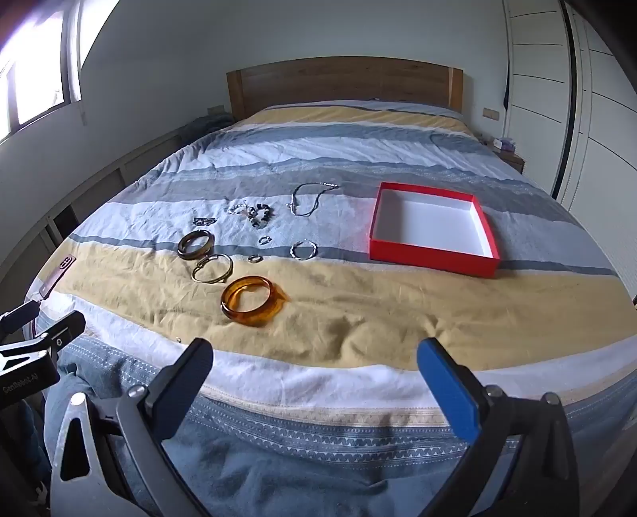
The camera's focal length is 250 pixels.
Operator: Estimate how far from the lens the spot at (404, 95) is. Report lengths in millimetres.
Robot: Roughly 1402 millimeters from the viewpoint.
Operator: Estimate how far from the lens the spot at (132, 360) is. Report lengths in millimetres.
Robot: Roughly 224 millimeters from the viewpoint.
Operator: Estimate how far from the lens the spot at (370, 135) is. Report lengths in millimetres.
Robot: Roughly 970 millimeters from the viewpoint.
Operator: Estimate how far from the lens the spot at (282, 268) is. Report lengths in millimetres.
Robot: Roughly 349 millimeters from the viewpoint.
Operator: Estimate how far from the lens the spot at (213, 88) is. Report lengths in millimetres.
Robot: Roughly 1542 millimeters from the viewpoint.
Operator: Estimate how far from the lens the spot at (139, 121) is. Report lengths in millimetres.
Robot: Roughly 1171 millimeters from the viewpoint.
